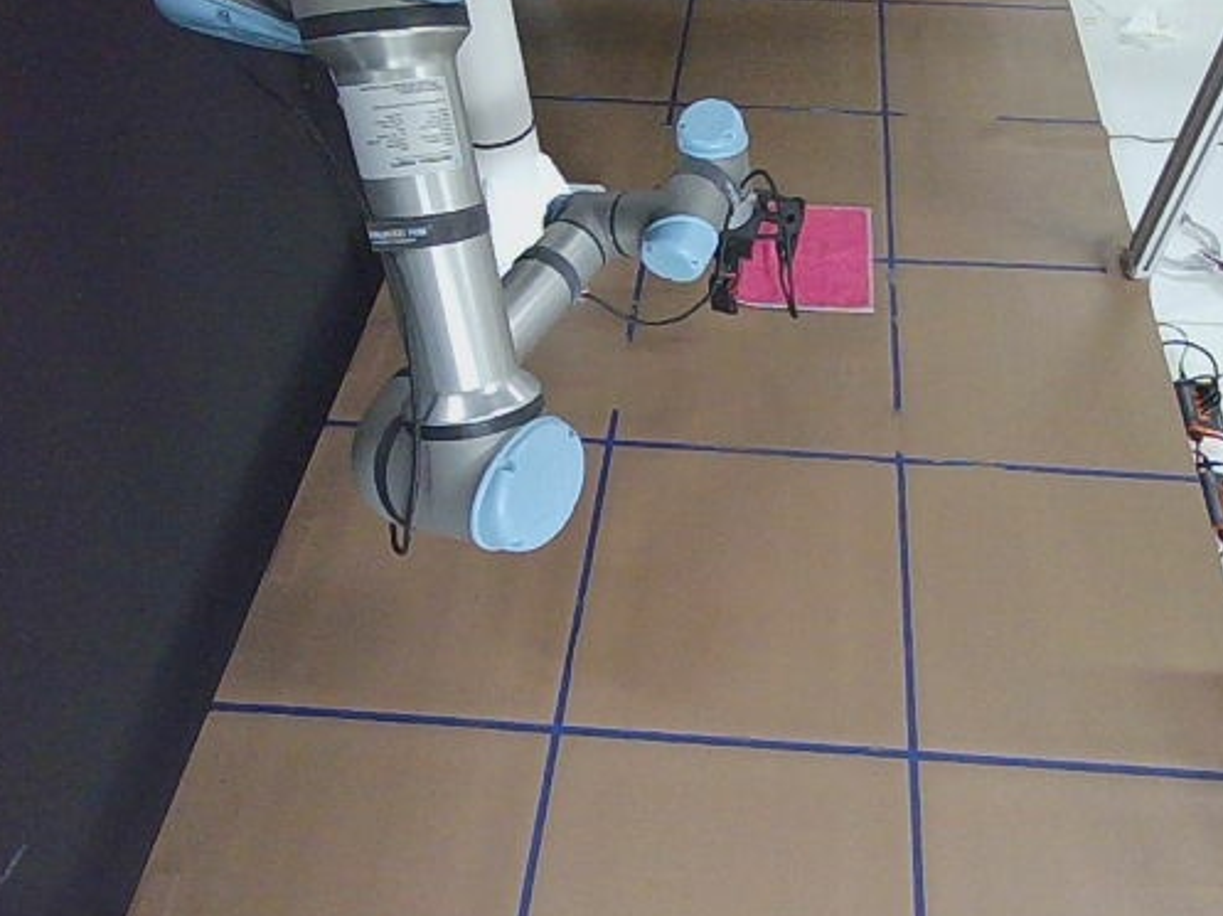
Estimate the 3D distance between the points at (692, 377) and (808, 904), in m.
0.717
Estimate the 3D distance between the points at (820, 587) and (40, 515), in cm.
81.7
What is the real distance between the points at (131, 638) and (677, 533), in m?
0.635
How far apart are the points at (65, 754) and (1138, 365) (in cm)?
142.3
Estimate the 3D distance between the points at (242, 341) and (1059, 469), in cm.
110.2
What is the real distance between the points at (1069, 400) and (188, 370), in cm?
115.0
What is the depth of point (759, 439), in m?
1.261
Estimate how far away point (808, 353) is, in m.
1.349
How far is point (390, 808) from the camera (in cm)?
97.5
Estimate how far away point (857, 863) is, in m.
0.944
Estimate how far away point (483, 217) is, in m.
0.689
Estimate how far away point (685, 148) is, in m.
1.024
